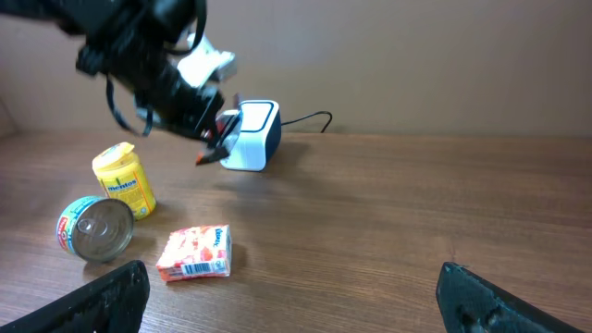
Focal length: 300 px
jaw tip to the tin can distance - 331 mm.
fingertip plane to the yellow tub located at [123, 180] - 269 mm.
the snack packet forward offset from fingertips along the gripper's pointing direction - 175 mm.
L/R of the snack packet w.r.t. gripper - Left.
